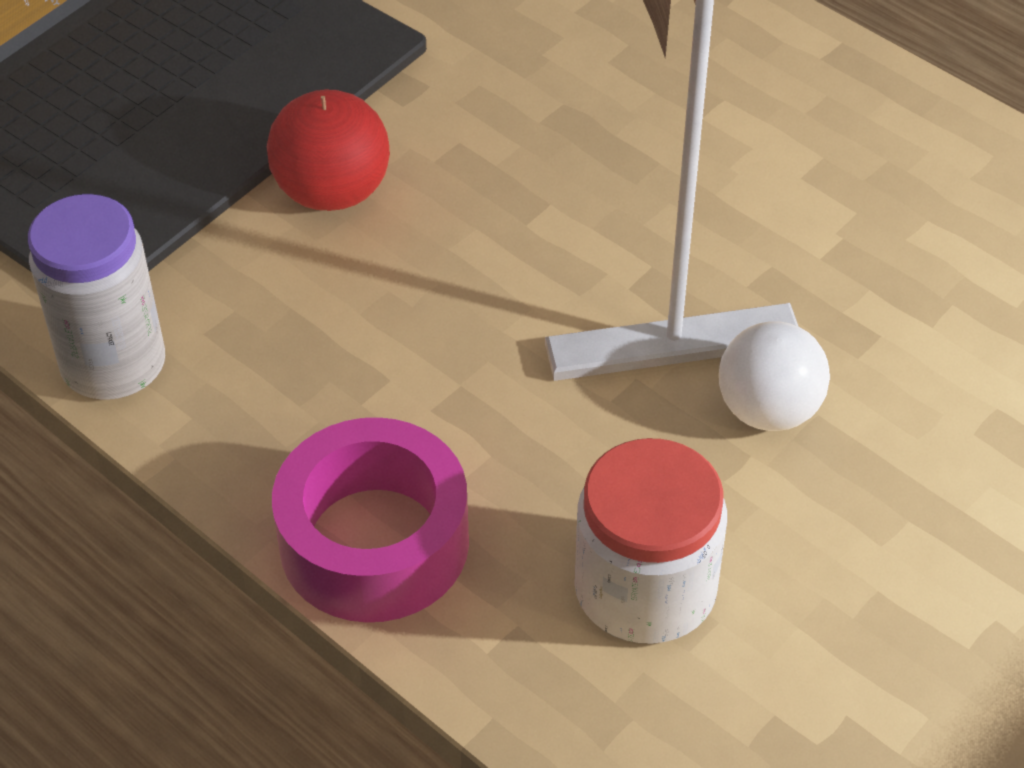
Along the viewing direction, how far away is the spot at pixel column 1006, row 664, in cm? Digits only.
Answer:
111.0
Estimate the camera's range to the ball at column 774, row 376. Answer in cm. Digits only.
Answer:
116.7
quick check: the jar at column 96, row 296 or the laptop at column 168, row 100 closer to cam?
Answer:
jar
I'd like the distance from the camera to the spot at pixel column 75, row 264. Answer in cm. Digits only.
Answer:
113.8
